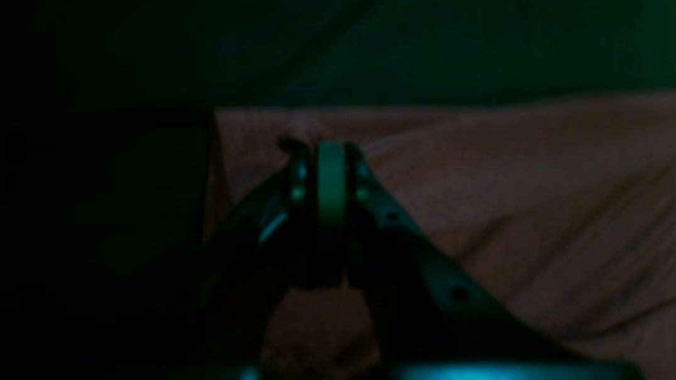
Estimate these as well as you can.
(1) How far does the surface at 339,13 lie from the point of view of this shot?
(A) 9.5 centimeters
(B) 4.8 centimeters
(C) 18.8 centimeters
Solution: (C)
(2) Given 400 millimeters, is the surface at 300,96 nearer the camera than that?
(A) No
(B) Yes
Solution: (B)
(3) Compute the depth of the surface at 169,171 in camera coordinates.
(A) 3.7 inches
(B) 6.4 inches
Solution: (B)
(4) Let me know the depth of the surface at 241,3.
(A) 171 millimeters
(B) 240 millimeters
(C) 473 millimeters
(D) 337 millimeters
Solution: (A)
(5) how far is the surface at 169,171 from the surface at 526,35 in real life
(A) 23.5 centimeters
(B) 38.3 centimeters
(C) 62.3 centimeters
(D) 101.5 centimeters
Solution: (A)
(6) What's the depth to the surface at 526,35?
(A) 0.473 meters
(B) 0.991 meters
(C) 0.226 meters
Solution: (C)
